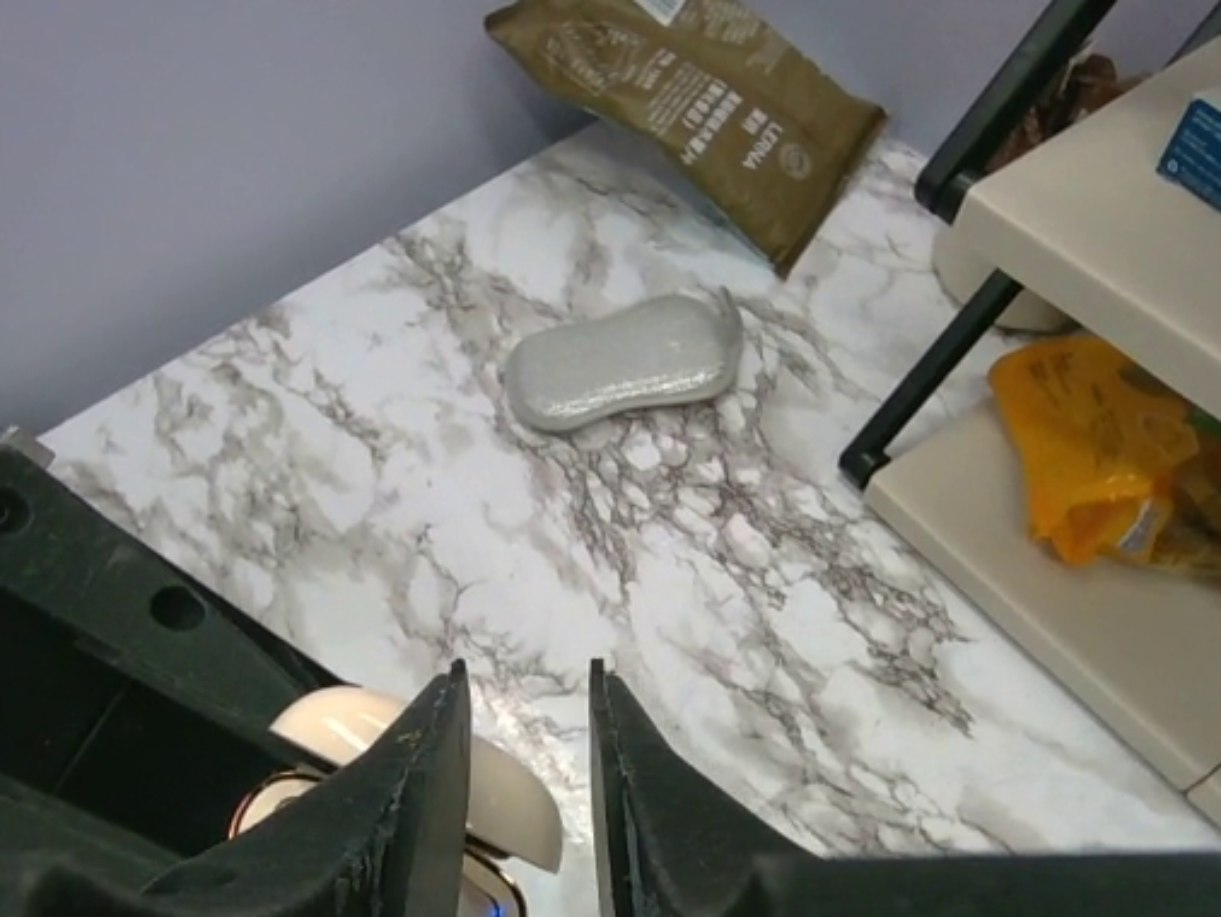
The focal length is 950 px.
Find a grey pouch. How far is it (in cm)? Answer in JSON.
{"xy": [669, 351], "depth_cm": 63.3}
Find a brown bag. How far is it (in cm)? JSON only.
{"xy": [674, 61], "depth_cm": 67.4}
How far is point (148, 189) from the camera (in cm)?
63.6
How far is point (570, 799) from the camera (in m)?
0.51
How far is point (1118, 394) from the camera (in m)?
0.48
